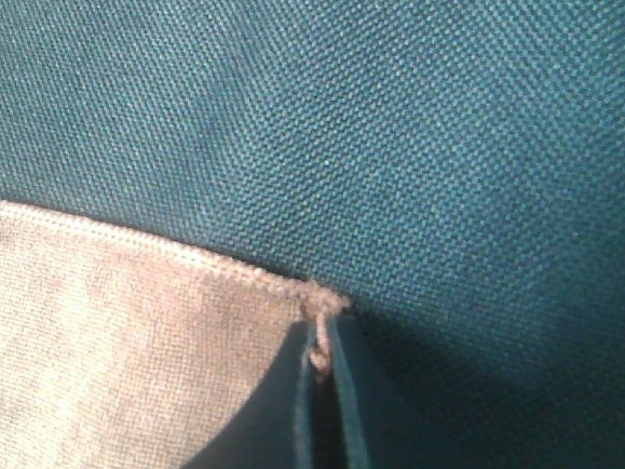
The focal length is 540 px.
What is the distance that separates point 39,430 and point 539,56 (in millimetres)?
136

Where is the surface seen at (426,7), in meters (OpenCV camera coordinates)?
(0.024, -0.047, 0.111)

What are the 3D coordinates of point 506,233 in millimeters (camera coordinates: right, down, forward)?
(37, 0, 104)

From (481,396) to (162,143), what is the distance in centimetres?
8.7

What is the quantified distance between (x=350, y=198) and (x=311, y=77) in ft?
0.091

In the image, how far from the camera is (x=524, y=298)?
102 millimetres

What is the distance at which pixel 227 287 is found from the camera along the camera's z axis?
0.387ft

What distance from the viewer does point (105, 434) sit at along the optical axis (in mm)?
121

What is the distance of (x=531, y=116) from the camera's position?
10.5cm

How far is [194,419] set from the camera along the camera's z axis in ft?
0.384

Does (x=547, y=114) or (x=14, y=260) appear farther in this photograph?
(x=14, y=260)

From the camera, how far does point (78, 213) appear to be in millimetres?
129

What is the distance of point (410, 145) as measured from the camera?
0.110 metres

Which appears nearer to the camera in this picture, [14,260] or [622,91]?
[622,91]

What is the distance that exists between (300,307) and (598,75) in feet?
0.240

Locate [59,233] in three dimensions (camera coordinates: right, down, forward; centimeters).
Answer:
(-6.0, 0.0, 13.1)

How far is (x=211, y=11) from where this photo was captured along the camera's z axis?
0.123 meters

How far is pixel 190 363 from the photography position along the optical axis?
11.9cm

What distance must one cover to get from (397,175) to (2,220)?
9.7 centimetres

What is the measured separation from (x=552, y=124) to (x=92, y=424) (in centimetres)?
11.6
